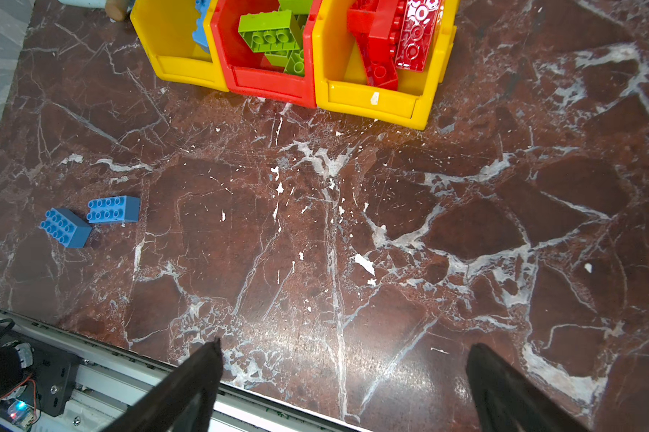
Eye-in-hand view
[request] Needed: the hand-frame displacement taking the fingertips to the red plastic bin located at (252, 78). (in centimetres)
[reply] Left: 9.9cm, up: 8.7cm, forward: 26.3cm.
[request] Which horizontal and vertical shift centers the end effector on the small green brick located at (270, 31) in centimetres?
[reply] Left: 7.6cm, up: 13.0cm.
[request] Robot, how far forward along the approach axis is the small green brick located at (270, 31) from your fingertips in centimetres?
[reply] 27.4cm.
